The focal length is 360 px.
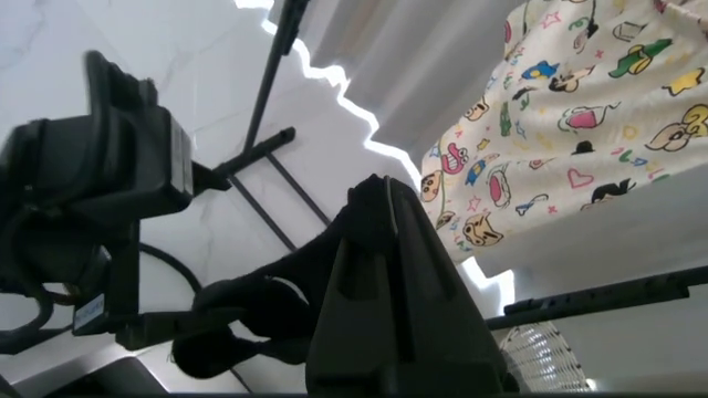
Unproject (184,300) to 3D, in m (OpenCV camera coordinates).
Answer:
(-0.409, 0.254, 0.870)

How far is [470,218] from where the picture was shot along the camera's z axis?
43.8 centimetres

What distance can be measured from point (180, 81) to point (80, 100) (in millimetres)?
272

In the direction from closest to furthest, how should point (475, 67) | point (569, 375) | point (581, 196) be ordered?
point (581, 196) → point (569, 375) → point (475, 67)

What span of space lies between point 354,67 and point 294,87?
23.6cm

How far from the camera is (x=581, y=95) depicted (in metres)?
0.35

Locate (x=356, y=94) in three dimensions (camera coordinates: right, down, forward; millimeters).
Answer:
(20, -380, 1337)

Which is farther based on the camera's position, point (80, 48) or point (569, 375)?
point (80, 48)

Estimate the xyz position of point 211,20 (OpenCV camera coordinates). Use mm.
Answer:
(-488, -615, 1244)

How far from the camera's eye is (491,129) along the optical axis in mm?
498

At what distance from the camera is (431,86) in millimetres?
1143

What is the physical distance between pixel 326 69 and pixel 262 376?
3.424 feet

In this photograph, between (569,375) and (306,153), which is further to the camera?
(306,153)

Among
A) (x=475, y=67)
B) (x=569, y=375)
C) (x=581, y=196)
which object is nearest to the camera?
(x=581, y=196)

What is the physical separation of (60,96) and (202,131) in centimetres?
37.6

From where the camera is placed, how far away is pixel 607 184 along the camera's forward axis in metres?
0.31

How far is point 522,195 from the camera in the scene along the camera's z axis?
15.25 inches

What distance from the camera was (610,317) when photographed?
41.70 inches

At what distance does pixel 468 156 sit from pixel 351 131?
0.79 meters

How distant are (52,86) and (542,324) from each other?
54.01 inches

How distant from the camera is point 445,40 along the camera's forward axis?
103.4 centimetres

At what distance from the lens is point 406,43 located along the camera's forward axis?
113.3 cm

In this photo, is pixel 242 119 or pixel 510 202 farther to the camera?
pixel 242 119
